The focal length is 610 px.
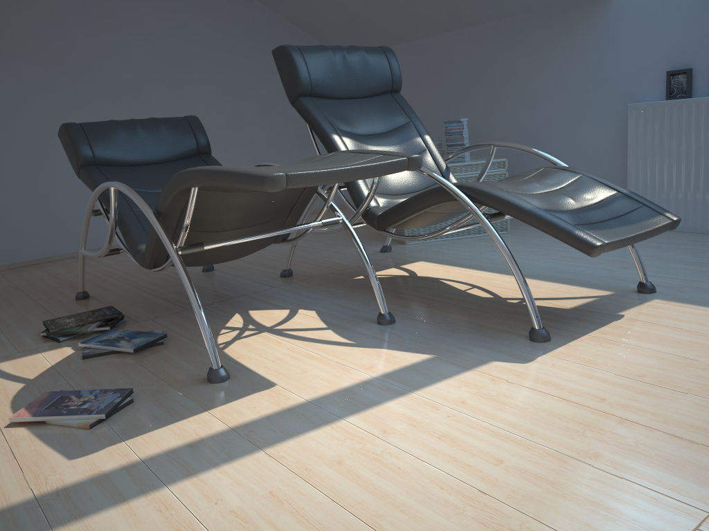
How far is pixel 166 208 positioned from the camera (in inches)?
89.0

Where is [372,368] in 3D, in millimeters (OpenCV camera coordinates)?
(60, 348, 2077)

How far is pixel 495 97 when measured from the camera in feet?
15.8

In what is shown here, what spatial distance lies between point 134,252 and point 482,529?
1.96m

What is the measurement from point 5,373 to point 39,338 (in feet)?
1.39

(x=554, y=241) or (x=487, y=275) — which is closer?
(x=487, y=275)

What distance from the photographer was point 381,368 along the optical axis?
2.06 m

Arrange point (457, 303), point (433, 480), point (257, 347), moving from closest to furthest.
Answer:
point (433, 480) → point (257, 347) → point (457, 303)

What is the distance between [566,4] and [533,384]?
333cm

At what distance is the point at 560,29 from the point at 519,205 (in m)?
2.64

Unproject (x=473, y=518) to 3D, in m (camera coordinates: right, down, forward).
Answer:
(0.24, 0.52, 1.25)

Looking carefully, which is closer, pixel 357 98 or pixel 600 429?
pixel 600 429

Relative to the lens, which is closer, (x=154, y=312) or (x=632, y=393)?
(x=632, y=393)

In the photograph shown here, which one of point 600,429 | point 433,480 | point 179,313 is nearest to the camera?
point 433,480

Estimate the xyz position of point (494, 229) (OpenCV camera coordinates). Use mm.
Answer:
(518, -134, 2270)

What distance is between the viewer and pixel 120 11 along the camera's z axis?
4.83 m

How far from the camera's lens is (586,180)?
2.60 metres

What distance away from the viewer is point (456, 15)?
4.77 meters

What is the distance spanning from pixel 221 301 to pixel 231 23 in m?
3.29

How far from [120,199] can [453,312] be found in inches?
63.7

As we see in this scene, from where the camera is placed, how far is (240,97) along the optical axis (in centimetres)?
555

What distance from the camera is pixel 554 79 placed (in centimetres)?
440

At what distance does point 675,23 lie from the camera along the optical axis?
369 cm
